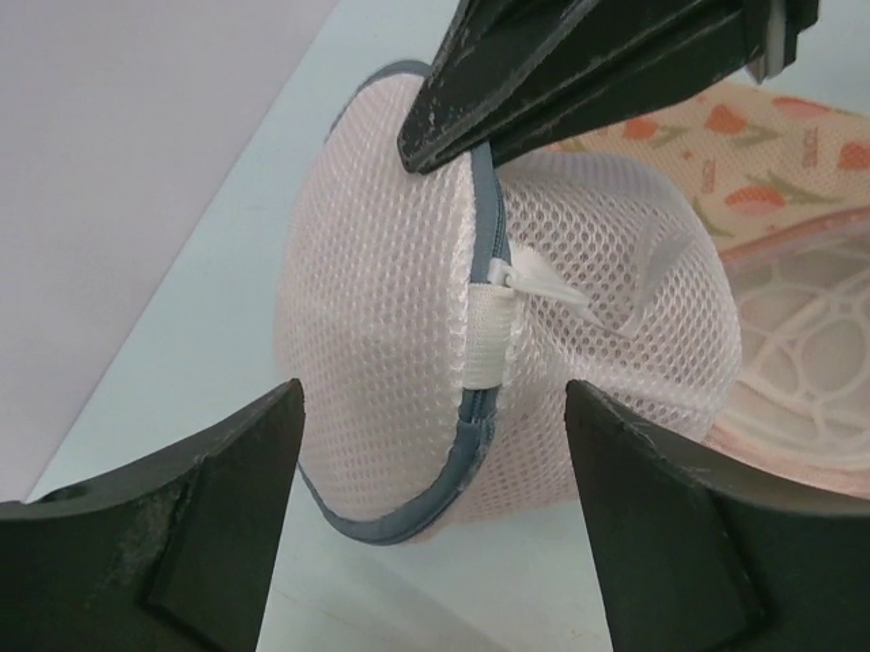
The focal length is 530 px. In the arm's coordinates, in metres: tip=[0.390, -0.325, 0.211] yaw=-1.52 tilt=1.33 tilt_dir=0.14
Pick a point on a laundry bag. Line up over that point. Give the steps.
Laundry bag: at (449, 295)
Where the gripper would land: (433, 393)
Error right in the image: about 0.013 m
Error up in the image: about 0.018 m
Image right, in the arm's axes = (cos(yaw), sin(yaw)) = (cos(-1.52), sin(-1.52)) = (0.051, -0.999)
Image up, in the arm's axes = (-sin(yaw), cos(yaw)) = (0.999, 0.051)
Move = error right * image right + error up * image up = 0.013 * (0.051, -0.999) + 0.018 * (0.999, 0.051) = (0.019, -0.012) m
Target = tip + move = (0.390, -0.325) + (0.019, -0.012) = (0.409, -0.337) m
Distance to move = sqrt(0.019^2 + (-0.012)^2) = 0.022 m
Lined up before the move (within 0.02 m)? 0.022 >= 0.02, so no
